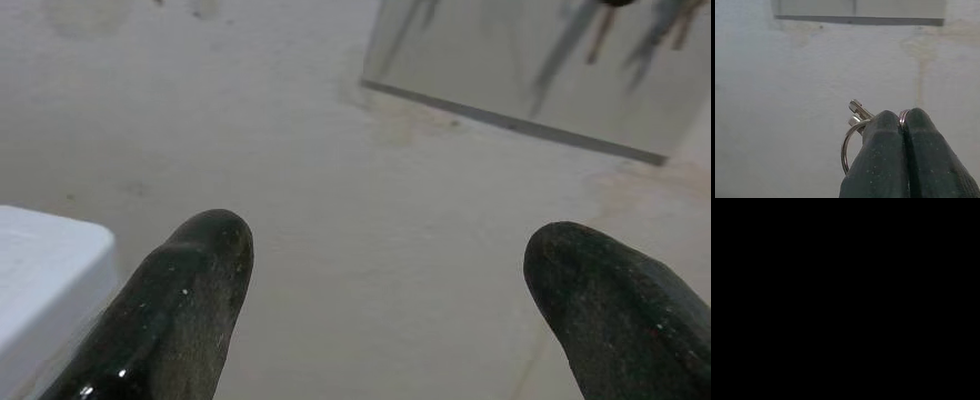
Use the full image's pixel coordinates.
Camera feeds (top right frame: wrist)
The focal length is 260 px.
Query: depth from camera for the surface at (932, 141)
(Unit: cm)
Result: around 7.0 cm
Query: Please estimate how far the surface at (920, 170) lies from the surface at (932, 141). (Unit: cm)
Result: around 1.1 cm
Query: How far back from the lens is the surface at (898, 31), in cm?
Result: around 41.1 cm
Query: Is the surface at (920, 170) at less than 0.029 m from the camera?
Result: no
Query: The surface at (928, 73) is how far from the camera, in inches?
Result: around 16.5 in
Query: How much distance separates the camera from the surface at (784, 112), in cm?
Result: around 58.2 cm
